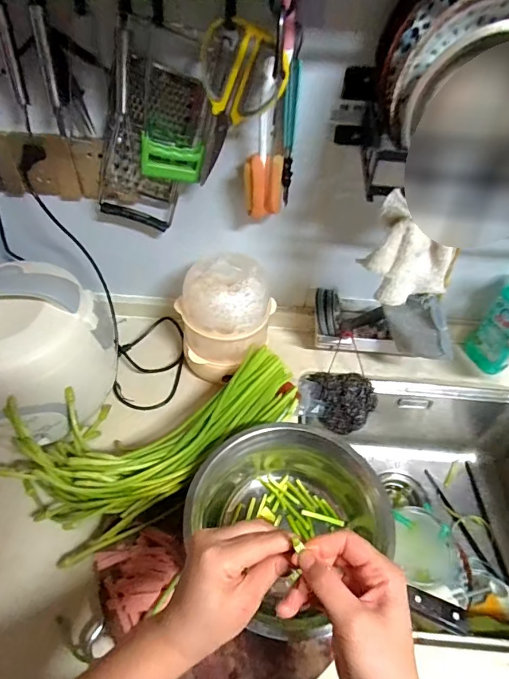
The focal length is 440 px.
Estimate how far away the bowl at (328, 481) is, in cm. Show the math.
Opposite edges: (286, 423), (286, 641)
True span across the view ≈ 27.3 cm
Span in pixels = 641 - 423 = 218 px
Depth = focal length × true span / span in pixels = 440 × 27.3 / 218 = 55.1 cm
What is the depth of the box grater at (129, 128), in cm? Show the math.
Opposite edges: (164, 67), (123, 217)
True span across the view ≈ 21.1 cm
Span in pixels = √((164 - 123)² + (217 - 67)²) = 156 px
Depth = focal length × true span / span in pixels = 440 × 21.1 / 156 = 59.5 cm
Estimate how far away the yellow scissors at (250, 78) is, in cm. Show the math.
Opposite edges: (237, 16), (237, 127)
True span across the view ≈ 13.2 cm
Span in pixels = 127 - 16 = 111 px
Depth = focal length × true span / span in pixels = 440 × 13.2 / 111 = 52.3 cm
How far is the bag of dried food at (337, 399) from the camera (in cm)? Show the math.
Opposite edges: (314, 396), (377, 396)
True span across the view ≈ 10.8 cm
Span in pixels = 377 - 314 = 63 px
Depth = focal length × true span / span in pixels = 440 × 10.8 / 63 = 75.4 cm
